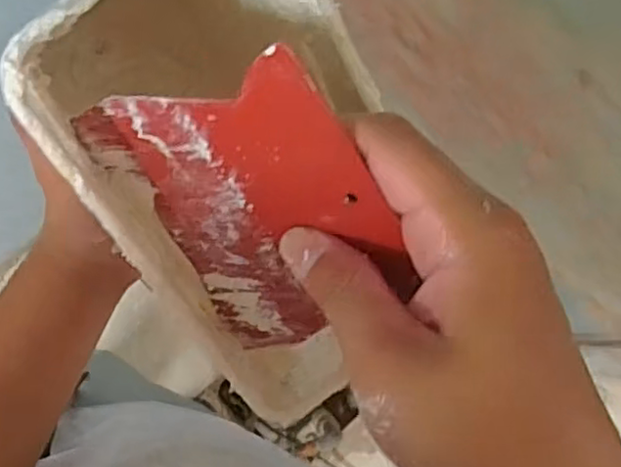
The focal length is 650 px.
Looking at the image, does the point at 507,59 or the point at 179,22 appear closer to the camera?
the point at 179,22

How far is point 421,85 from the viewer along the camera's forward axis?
0.60 meters

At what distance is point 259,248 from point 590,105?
1.065ft

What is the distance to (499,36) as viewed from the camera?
50.0cm

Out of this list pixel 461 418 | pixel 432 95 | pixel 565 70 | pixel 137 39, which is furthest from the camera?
pixel 432 95

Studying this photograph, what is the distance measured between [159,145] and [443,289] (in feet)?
0.35

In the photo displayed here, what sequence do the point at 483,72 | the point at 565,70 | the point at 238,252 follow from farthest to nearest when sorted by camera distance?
1. the point at 483,72
2. the point at 565,70
3. the point at 238,252

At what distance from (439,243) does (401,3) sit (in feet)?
1.29

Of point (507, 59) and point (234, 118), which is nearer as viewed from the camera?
point (234, 118)

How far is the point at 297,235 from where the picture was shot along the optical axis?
22.9 cm

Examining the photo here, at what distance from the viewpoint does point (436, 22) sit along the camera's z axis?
53.4cm

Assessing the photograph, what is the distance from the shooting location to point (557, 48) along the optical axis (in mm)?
468

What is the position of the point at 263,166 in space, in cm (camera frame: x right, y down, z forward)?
(-1.6, -2.2, 21.7)

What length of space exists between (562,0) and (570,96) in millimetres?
72

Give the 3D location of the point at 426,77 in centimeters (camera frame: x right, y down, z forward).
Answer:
(9.5, -13.0, 58.5)

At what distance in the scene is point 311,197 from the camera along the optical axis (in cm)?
22.1

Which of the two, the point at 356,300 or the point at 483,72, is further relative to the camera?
the point at 483,72

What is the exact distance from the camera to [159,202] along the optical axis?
0.25 meters

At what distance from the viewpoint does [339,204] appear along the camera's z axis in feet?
0.71

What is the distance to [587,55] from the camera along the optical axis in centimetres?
45.3

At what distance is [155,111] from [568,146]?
386 mm

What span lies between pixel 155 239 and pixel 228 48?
0.426 feet

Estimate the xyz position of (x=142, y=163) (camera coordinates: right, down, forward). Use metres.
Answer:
(-0.062, -0.026, 0.238)
